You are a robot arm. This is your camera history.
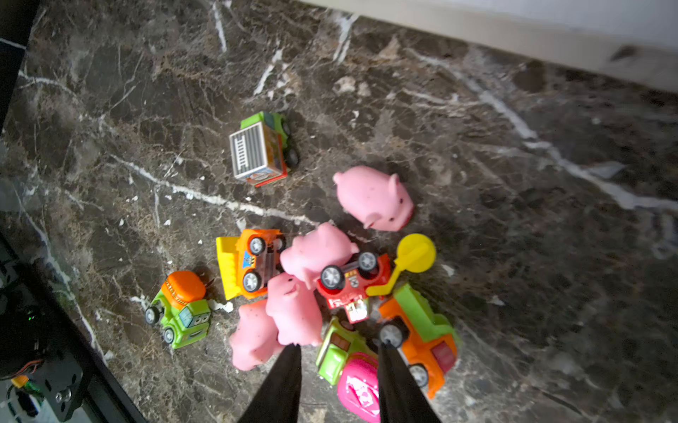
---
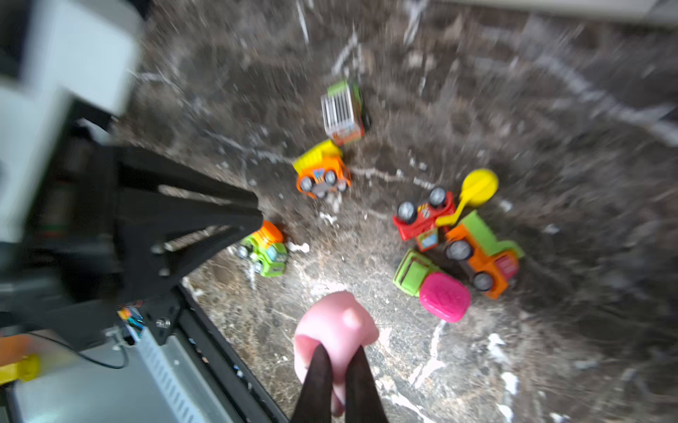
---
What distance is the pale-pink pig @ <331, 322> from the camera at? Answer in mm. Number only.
88
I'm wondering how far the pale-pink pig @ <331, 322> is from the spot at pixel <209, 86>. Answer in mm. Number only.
357
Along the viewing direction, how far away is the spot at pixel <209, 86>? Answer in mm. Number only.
326
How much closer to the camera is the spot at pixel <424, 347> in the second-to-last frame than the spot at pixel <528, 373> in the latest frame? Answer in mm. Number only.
34
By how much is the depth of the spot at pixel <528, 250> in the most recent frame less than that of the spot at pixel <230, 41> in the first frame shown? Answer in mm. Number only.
48
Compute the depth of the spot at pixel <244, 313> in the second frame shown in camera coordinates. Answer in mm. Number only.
269
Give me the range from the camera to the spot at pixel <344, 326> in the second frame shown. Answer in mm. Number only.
86
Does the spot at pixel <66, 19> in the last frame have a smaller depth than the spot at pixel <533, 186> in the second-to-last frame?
yes
